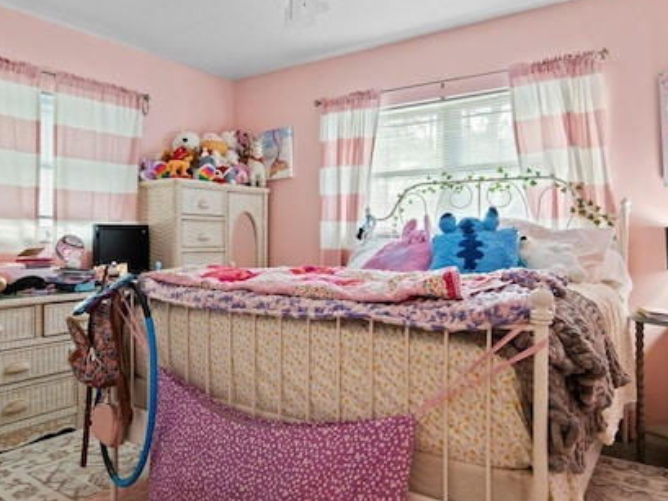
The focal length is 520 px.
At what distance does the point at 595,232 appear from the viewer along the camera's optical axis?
2936 millimetres

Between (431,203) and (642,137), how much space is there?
129 cm

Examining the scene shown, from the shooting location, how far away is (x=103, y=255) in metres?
3.47

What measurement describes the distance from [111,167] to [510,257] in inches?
107

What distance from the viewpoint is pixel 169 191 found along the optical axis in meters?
3.76

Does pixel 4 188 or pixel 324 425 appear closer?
pixel 324 425

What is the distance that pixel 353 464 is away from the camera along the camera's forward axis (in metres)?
1.32

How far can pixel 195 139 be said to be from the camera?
4.04 meters

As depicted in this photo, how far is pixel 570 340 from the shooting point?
1.35 metres

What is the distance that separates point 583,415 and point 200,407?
1075 millimetres

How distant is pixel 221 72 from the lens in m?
4.50

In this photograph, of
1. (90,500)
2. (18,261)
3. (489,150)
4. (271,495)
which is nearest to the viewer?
(271,495)

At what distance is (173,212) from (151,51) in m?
1.31

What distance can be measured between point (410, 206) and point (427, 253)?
0.89 m

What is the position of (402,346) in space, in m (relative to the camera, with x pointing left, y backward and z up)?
(-0.17, -1.36, -0.24)

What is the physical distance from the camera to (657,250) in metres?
3.07

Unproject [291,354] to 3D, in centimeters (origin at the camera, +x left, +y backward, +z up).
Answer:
(13, -155, -30)

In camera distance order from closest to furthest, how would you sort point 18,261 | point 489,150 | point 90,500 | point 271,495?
point 271,495
point 90,500
point 18,261
point 489,150

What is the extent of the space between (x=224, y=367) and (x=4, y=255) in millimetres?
2128

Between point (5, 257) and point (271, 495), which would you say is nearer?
point (271, 495)

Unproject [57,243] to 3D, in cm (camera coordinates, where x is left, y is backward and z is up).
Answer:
(177, -323, 4)

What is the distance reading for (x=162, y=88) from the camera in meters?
4.05

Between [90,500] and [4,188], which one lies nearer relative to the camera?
[90,500]
